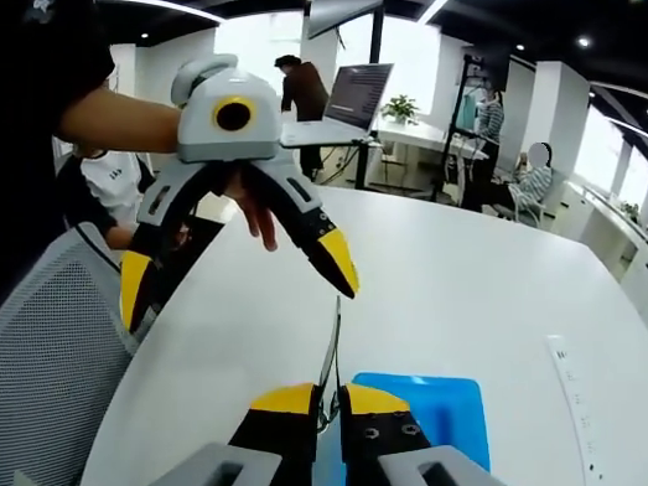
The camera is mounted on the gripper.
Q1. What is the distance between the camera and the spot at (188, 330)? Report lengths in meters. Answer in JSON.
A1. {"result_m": 0.278}

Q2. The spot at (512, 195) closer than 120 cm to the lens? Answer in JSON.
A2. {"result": false}

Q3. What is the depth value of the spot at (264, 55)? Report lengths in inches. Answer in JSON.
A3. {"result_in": 125.6}

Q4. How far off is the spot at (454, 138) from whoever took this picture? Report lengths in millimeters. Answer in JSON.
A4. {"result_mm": 1776}

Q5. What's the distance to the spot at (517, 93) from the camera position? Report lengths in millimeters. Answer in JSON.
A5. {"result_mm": 2768}

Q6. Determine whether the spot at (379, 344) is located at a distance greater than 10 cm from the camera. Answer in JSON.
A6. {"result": true}

